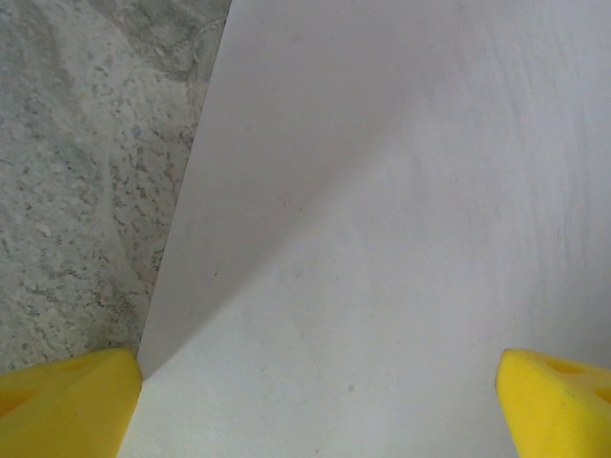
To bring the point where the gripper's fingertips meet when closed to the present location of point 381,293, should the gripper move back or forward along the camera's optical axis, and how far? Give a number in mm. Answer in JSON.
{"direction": "forward", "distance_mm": 28}

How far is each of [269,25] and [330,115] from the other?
28 mm

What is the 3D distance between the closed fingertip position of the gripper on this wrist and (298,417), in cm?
3.2

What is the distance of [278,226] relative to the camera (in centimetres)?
10.4

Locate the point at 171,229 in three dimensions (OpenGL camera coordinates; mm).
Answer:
(-34, 0, -93)

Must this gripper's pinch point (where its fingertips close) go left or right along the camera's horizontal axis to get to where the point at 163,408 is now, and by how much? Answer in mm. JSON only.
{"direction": "left", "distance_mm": 40}

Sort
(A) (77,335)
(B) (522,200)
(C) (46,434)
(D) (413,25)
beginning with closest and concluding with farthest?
(C) (46,434) → (A) (77,335) → (D) (413,25) → (B) (522,200)

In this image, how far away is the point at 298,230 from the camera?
0.106 metres

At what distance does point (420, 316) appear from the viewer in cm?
12.9

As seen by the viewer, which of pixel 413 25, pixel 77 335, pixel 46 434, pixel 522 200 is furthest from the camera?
pixel 522 200

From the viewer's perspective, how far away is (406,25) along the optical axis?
111 millimetres

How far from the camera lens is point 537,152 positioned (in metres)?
0.140

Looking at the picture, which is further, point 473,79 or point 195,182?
point 473,79

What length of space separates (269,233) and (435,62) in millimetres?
75

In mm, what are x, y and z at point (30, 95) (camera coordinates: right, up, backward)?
(-59, 28, -78)

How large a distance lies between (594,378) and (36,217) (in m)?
0.120

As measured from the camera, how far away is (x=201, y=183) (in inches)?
3.71

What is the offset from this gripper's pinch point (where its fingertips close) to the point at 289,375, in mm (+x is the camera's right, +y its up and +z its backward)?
(-7, -9, -19)

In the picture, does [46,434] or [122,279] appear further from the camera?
[122,279]

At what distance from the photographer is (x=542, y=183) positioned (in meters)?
0.144

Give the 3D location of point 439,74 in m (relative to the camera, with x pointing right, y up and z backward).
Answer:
(0.041, 0.049, -0.118)

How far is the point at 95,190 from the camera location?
8.5 centimetres

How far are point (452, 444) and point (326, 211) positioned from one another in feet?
0.354

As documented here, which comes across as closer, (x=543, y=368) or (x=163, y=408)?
(x=543, y=368)

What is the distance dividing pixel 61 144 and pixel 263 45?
53mm

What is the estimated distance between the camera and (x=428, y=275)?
127 millimetres
